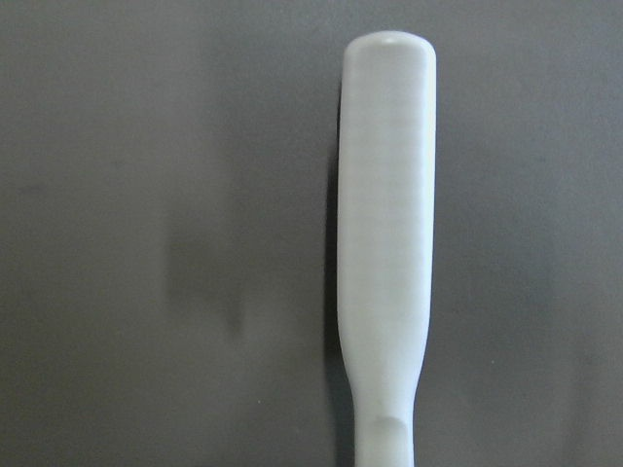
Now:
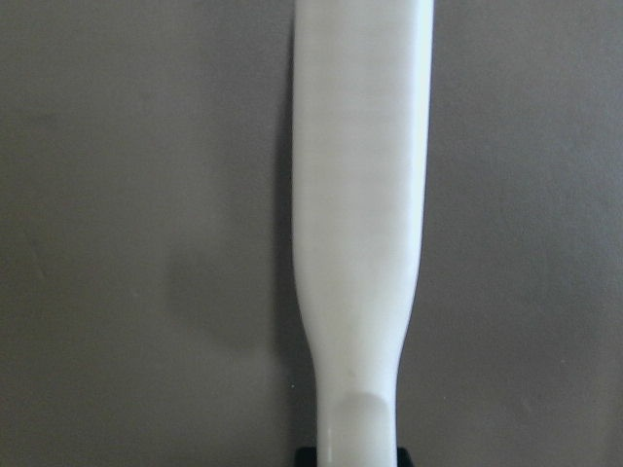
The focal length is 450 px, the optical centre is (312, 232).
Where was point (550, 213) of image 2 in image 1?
[468, 233]
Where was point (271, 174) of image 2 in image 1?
[225, 218]
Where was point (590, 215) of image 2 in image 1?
[503, 231]
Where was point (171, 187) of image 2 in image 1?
[141, 236]
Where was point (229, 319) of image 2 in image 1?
[198, 346]
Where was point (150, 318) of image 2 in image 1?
[130, 350]
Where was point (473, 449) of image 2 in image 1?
[422, 445]
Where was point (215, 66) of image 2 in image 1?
[171, 131]
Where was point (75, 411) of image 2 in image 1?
[70, 437]
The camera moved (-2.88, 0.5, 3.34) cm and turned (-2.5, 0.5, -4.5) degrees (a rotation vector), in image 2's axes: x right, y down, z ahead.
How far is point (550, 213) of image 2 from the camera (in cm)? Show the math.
Same point in image 1: (468, 233)
Lens distortion: small
Without the rotation = (468, 233) rotated by (2.5, -0.5, 4.5) degrees = (464, 225)
Parallax in x = 464 - 550 = -86 px
Pixels from centre = 464 - 312 = 152 px
Depth = (focal length * move right - pixels from centre * move ahead) / parallax = (450 * (-2.88) - 152 * 3.34) / (-86) = (-1296 - 507.68) / (-86) = -1803.68 / (-86) = 21.0 cm
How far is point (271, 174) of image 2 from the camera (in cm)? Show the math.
Same point in image 1: (225, 218)
Lens distortion: small
Without the rotation = (225, 218) rotated by (2.5, -0.5, 4.5) degrees = (223, 191)
Parallax in x = 223 - 271 = -48 px
Pixels from centre = 223 - 312 = -89 px
Depth = (focal length * move right - pixels from centre * move ahead) / parallax = (450 * (-2.88) - (-89) * 3.34) / (-48) = (-1296 - (-297.26)) / (-48) = -998.74 / (-48) = 20.8 cm
